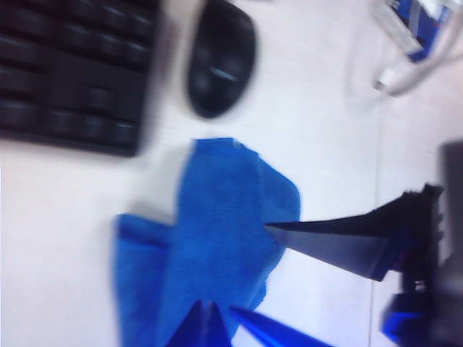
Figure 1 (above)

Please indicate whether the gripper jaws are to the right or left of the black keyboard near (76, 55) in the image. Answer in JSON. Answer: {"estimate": "right"}
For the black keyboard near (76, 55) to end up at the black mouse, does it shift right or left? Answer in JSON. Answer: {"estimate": "right"}
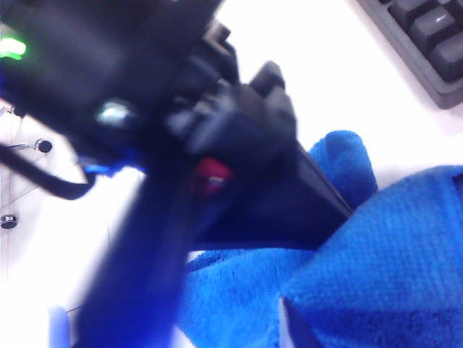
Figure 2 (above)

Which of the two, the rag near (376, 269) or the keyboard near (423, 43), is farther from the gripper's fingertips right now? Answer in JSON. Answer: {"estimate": "keyboard"}
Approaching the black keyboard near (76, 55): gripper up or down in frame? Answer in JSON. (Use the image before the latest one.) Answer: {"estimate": "up"}
